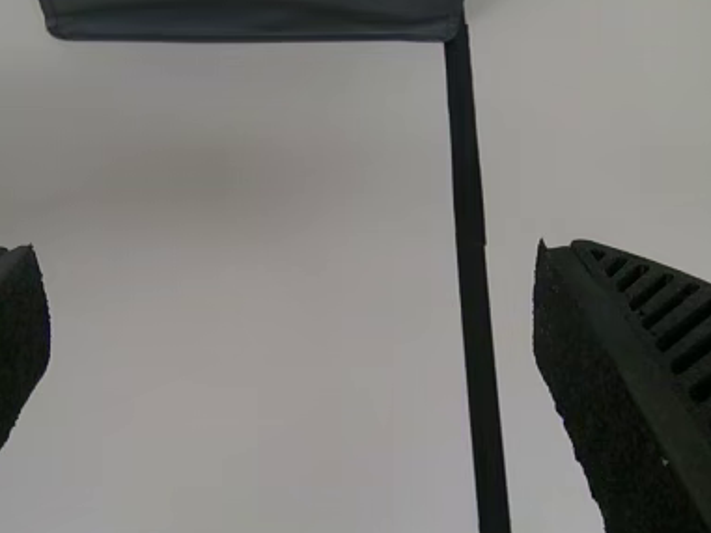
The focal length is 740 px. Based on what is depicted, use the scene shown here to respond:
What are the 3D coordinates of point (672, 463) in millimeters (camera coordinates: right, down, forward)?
(31, 19, 74)

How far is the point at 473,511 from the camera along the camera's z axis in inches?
16.24

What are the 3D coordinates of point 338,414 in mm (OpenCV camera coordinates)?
(-10, 84, 426)

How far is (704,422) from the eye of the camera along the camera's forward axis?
77 millimetres

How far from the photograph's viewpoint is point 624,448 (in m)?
0.09

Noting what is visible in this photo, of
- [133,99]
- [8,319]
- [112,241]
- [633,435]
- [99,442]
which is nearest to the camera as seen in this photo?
[633,435]

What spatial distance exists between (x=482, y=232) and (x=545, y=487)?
158 millimetres

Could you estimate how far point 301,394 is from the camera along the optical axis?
0.43m

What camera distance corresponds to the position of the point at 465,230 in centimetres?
47.4

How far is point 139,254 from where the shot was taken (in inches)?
17.86

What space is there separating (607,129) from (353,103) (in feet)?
0.58

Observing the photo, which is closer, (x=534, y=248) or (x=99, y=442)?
(x=99, y=442)

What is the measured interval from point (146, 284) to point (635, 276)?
0.38 m

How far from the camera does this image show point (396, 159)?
1.606 ft

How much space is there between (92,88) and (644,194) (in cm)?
38.3

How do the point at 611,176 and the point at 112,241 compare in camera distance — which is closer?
the point at 112,241

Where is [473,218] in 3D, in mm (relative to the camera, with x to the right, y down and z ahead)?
(76, -31, 477)

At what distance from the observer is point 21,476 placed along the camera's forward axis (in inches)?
15.88

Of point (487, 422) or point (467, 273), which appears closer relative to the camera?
point (487, 422)

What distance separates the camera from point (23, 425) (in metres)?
0.41

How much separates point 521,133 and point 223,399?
0.873 feet

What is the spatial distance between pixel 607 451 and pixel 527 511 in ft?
1.15

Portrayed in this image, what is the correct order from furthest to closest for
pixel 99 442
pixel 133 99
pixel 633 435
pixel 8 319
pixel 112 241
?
pixel 133 99, pixel 112 241, pixel 99 442, pixel 8 319, pixel 633 435
